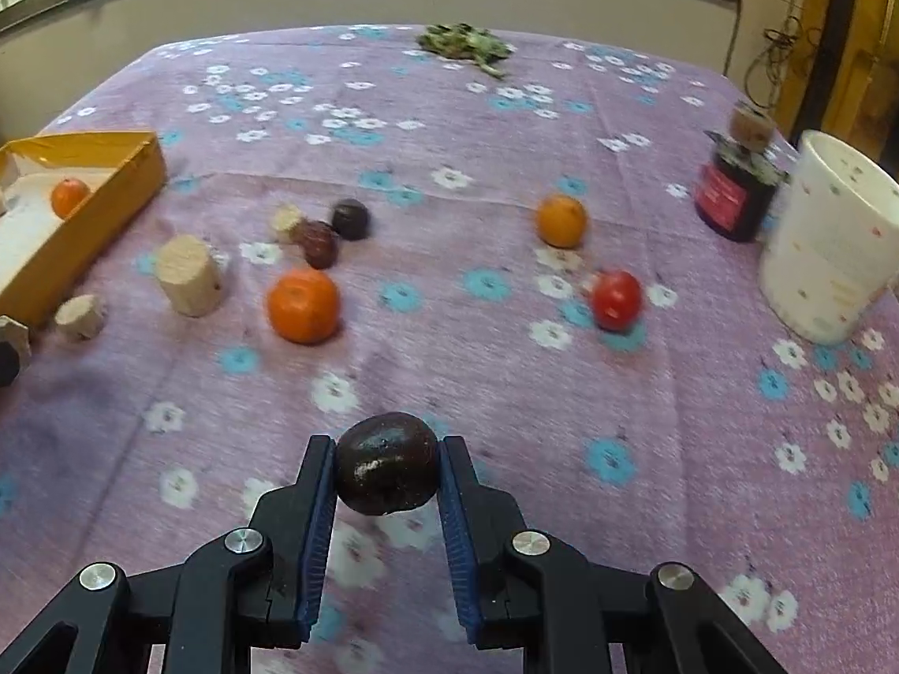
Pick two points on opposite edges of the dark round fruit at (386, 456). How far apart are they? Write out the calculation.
Physical size ≈ 2.5 cm
Opposite edges: (385, 413), (389, 512)
Apparent size = √((389 − 385)² + (512 − 413)²) = 99 px
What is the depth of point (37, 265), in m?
0.240
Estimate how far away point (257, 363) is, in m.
0.228
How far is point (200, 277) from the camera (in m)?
0.237
